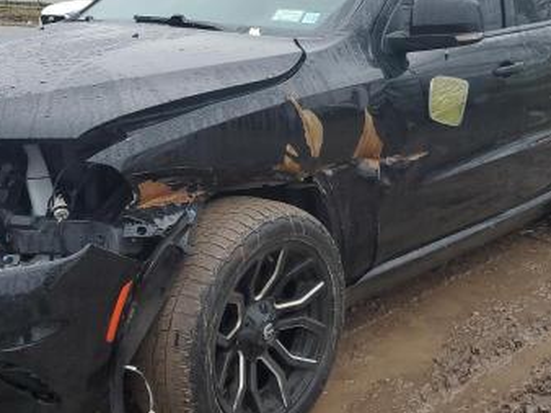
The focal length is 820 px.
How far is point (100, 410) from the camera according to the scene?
7.81 ft

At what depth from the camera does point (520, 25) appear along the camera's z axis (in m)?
3.91

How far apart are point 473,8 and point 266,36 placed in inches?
29.5

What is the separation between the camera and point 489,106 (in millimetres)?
3600

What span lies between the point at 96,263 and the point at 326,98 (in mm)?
1069

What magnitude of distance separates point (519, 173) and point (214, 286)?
2090 millimetres

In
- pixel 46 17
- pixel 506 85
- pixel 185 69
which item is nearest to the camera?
pixel 185 69

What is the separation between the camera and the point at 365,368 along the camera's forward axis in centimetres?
334

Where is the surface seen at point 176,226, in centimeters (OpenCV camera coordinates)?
(-28, 6, 234)

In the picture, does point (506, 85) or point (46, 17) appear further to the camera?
point (46, 17)

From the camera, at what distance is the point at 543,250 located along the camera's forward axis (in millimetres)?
4799

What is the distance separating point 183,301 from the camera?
92.5 inches

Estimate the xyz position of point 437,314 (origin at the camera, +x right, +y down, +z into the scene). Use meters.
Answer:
(0.75, 0.50, 3.88)

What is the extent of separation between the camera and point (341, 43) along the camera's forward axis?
9.66 ft

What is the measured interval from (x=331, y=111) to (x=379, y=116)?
0.27 meters

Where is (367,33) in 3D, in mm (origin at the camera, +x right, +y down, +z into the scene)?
(337, -635, 3040)

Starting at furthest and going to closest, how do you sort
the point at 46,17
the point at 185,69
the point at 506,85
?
1. the point at 46,17
2. the point at 506,85
3. the point at 185,69

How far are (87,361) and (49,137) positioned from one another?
23.8 inches

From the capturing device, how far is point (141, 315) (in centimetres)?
231

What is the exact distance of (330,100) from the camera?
2807mm

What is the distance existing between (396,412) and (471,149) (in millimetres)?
1180

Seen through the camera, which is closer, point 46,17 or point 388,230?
point 388,230
